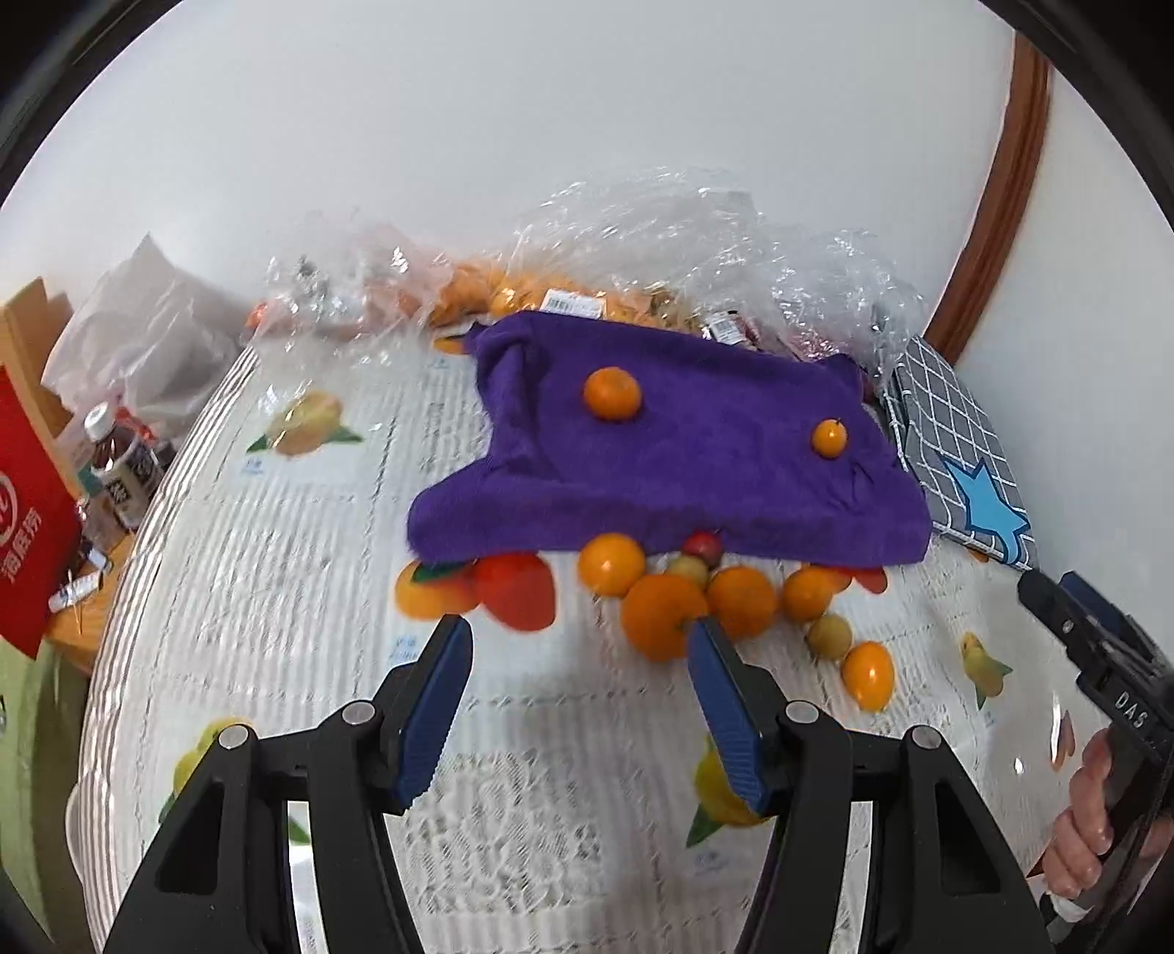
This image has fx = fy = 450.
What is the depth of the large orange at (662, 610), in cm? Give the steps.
Physical span: about 4.0 cm
Edges: (640, 651), (681, 576)
Span in the image = sqrt((681 - 640)^2 + (651 - 576)^2) = 85 px
Distance = focal length * physical span / span in the image = 450 * 4.0 / 85 = 21.2 cm
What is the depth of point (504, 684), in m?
0.195
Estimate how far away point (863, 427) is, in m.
0.365
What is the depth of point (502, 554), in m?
0.241
